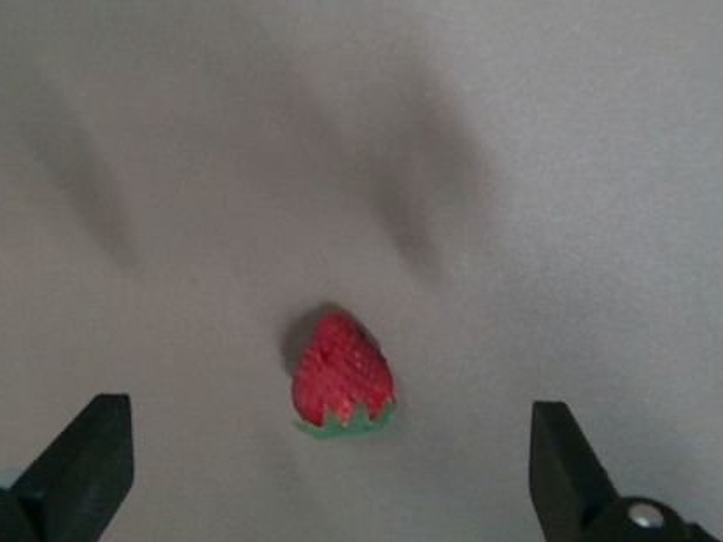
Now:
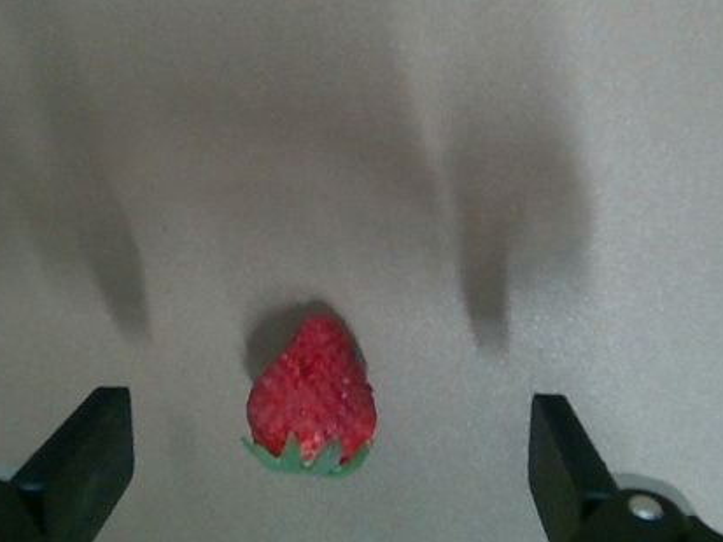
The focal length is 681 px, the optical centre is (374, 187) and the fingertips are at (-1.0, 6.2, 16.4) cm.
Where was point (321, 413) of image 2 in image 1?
[344, 384]
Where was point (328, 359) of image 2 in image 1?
[341, 343]
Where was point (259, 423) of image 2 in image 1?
[301, 406]
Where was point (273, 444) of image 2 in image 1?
[315, 418]
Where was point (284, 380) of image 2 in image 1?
[311, 367]
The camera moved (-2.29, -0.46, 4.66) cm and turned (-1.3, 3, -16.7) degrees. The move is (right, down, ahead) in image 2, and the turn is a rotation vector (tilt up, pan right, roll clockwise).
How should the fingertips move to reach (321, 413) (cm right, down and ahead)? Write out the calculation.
Match in image 1: (344, 384)
Lens distortion: small
Corrected for the turn = (344, 384) rotated by (1.3, -3, 16.7) degrees = (256, 347)
Parallax in y = 347 - 413 = -66 px
Pixels from centre = 347 - 187 = 160 px
Depth = (focal length * move down - pixels from centre * move ahead) / parallax = (681 * (-0.46) - 160 * 4.66) / (-66) = (-313.26 - 745.6) / (-66) = -1058.86 / (-66) = 16.0 cm
Right of the camera = (x - centre x) * depth / focal length = (321 - 374) * 16.0 / 681 = -1.2 cm
Down from the camera = (y - centre y) * depth / focal length = (413 - 187) * 16.0 / 681 = 5.3 cm
Offset = (right, down, depth) - fingertips = (-1.2, 5.3, 16.0) - (-1.0, 6.2, 16.4) = (-0.2, -0.9, -0.4) cm
Between the fingers? yes
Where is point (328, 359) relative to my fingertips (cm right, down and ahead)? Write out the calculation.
Match in image 1: (341, 343)
Lens distortion: small
Corrected for the turn = (341, 343) rotated by (1.3, -3, 16.7) degrees = (265, 307)
Parallax in x = 265 - 328 = -63 px
Pixels from centre = 265 - 374 = -109 px
Depth = (focal length * move right - pixels from centre * move ahead) / parallax = (681 * (-2.29) - (-109) * 4.66) / (-63) = (-1559.49 - (-507.94)) / (-63) = -1051.55 / (-63) = 16.7 cm
Right of the camera = (x - centre x) * depth / focal length = (328 - 374) * 16.7 / 681 = -1.1 cm
Down from the camera = (y - centre y) * depth / focal length = (359 - 187) * 16.7 / 681 = 4.2 cm
Offset = (right, down, depth) - fingertips = (-1.1, 4.2, 16.7) - (-1.0, 6.2, 16.4) = (-0.1, -2.0, 0.3) cm
Between the fingers? no
